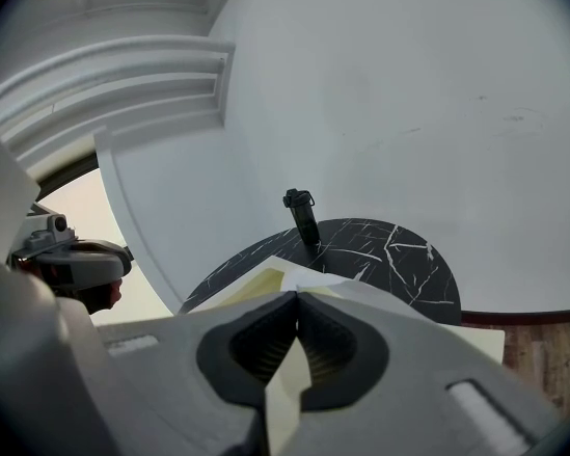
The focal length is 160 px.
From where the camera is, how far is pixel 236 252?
142.2cm

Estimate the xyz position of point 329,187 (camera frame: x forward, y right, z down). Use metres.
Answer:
(0.806, 0.241, -0.217)

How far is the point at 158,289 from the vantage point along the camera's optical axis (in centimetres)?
100.4

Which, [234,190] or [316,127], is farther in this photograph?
[234,190]

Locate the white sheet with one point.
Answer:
(321, 283)

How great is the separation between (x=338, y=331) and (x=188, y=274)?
4.616 ft

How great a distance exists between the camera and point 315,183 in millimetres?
861

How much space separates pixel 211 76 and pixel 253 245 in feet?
5.12

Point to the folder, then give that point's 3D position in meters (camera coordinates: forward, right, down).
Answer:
(244, 287), at (0.411, -0.110, 0.161)

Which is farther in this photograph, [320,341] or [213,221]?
[213,221]

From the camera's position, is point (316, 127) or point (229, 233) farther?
point (229, 233)

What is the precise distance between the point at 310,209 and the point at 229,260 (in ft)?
1.55

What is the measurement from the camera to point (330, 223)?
0.71 meters

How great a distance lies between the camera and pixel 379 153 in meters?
0.55

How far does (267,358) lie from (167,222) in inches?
52.42

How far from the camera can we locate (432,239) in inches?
20.70

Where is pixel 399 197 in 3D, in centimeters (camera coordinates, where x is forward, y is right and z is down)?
(57.2, 48.9, -12.2)

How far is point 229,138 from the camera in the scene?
128.3 centimetres

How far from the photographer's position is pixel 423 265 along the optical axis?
11.22 inches
